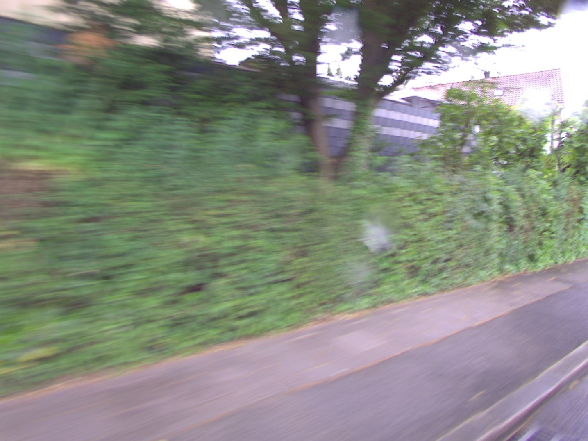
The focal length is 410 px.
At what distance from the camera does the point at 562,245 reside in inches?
350

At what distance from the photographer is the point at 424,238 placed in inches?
223

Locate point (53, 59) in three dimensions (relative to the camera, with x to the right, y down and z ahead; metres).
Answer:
(-1.62, -1.05, 2.87)

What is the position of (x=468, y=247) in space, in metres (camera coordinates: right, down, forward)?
(2.78, 0.42, 6.32)

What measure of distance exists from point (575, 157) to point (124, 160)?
455 inches

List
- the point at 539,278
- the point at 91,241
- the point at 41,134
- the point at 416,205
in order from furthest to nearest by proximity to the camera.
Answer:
the point at 539,278
the point at 416,205
the point at 91,241
the point at 41,134

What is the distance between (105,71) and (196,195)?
45.6 inches

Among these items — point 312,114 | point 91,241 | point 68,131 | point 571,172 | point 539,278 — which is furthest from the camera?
point 571,172

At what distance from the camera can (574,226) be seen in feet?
30.1

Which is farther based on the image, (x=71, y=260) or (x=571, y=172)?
(x=571, y=172)

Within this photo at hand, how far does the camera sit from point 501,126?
8.17 meters

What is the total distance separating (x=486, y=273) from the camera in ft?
22.4

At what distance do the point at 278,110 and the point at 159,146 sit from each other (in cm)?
237

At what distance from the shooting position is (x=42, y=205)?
332 centimetres

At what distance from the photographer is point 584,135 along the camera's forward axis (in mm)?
9127

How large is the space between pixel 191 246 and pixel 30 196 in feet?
3.89

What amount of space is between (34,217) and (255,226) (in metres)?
1.79

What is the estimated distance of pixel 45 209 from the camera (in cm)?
306

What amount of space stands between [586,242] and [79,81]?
1149 centimetres

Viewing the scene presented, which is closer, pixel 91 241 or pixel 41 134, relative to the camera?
pixel 41 134

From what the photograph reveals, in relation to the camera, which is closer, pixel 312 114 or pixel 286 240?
pixel 286 240

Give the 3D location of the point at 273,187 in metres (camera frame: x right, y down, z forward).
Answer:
(-0.20, -0.32, 4.21)

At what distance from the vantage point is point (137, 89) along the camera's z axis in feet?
12.9
